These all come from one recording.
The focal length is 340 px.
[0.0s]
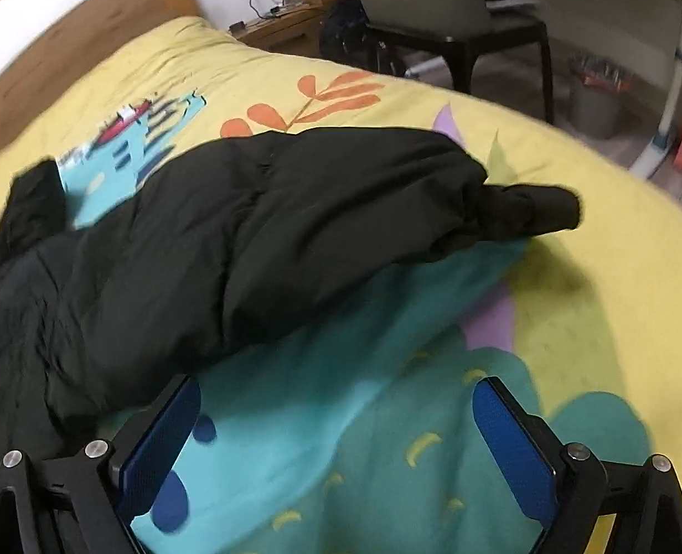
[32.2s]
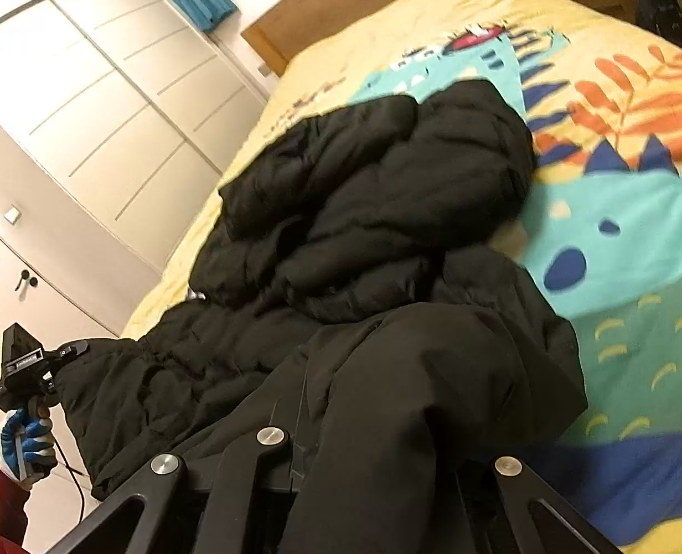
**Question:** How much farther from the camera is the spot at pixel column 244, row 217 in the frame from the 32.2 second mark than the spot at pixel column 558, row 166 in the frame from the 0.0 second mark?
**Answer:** 14 cm

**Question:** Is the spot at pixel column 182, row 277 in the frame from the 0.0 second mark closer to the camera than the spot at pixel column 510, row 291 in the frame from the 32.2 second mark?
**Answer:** yes

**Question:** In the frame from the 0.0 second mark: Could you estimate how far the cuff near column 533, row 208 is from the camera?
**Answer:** 13 cm

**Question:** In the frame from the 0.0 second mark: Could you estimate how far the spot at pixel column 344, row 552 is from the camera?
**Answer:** 12 cm

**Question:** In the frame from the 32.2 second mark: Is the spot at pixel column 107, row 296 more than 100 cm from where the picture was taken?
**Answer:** yes

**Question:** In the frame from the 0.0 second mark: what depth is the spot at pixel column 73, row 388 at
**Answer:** 16 cm

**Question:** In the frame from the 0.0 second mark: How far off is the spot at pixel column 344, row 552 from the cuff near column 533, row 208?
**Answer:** 18 cm

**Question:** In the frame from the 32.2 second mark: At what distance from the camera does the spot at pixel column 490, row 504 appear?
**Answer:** 6 cm

